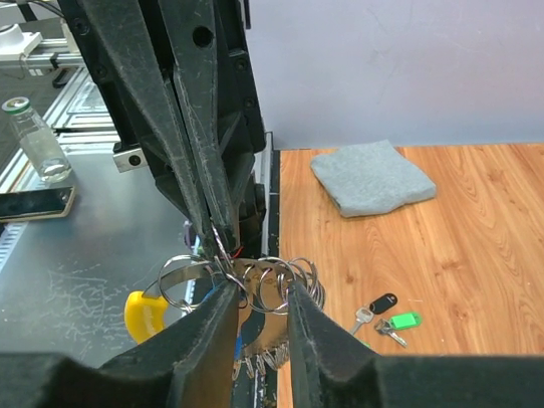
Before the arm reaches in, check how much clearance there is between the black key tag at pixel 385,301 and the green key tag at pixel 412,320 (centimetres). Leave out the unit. 1.6
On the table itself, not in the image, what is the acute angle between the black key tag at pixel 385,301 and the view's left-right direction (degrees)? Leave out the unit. 32
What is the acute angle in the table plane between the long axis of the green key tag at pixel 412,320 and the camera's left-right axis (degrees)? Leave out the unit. 10
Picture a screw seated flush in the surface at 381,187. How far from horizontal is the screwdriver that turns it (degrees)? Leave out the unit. 85
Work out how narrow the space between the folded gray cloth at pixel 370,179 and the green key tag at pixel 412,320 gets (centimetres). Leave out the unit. 20.1
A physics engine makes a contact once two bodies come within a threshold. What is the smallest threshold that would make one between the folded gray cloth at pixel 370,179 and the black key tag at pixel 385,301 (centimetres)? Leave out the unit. 16.4
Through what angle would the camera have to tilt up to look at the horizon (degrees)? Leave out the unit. 44
